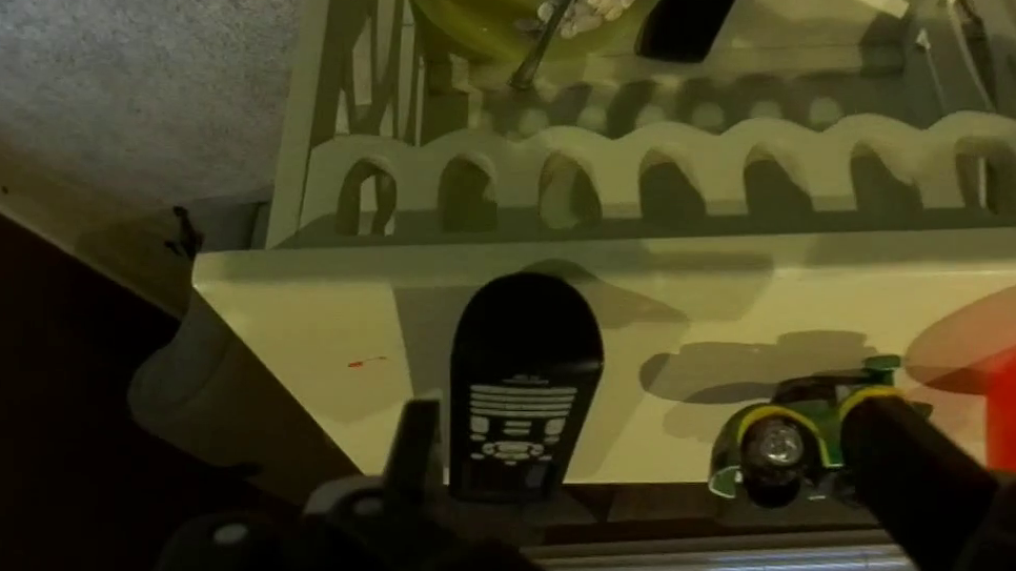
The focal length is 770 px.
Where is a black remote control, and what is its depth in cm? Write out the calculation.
Position in the image: (527, 357)
Endpoints: (451, 387), (595, 389)
Span in pixels = √((595 - 451)² + (389 - 387)²) = 144 px
Actual span ≈ 5.0 cm
Distance from the camera = focal length · actual span / span in pixels = 770 · 5.0 / 144 = 26.7 cm
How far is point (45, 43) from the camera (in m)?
1.687
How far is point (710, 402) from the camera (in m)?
0.354
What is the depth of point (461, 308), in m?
0.271
